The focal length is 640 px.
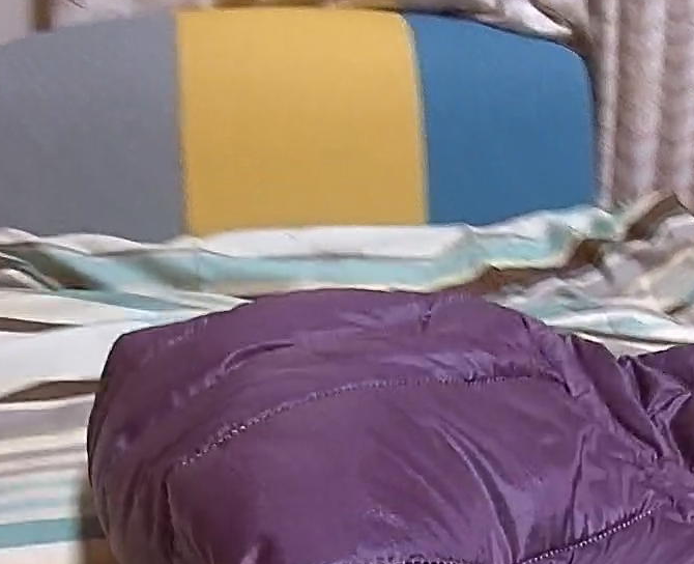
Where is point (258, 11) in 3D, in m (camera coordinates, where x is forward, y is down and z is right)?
(0.993, -0.455, -0.147)

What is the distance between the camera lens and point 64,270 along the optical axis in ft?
2.637

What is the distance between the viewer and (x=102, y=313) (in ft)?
2.177

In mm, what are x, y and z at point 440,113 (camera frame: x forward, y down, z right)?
(1042, -286, 149)

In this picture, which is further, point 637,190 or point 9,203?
point 637,190

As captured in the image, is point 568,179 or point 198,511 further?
point 568,179

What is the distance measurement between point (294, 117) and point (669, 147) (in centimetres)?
83.5

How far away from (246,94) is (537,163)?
1.700 ft

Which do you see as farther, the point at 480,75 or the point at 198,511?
the point at 480,75

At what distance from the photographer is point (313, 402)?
0.486 feet

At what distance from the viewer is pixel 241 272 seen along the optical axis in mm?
869

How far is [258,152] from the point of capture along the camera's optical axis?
0.950m

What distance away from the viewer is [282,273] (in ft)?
2.922

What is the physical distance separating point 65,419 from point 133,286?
0.447m

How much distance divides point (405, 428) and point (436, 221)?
3.044ft

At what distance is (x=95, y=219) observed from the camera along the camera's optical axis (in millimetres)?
884

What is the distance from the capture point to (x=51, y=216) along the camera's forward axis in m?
0.866

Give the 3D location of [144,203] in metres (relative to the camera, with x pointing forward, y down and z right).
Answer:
(0.904, -0.125, -0.291)

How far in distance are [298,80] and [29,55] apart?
420 millimetres

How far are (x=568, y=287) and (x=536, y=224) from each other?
186 mm

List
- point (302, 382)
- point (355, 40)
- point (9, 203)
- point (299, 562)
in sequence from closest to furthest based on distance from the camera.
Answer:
point (299, 562) < point (302, 382) < point (9, 203) < point (355, 40)

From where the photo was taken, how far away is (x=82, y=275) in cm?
80.8

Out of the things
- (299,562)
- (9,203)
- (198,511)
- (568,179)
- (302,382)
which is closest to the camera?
(299,562)
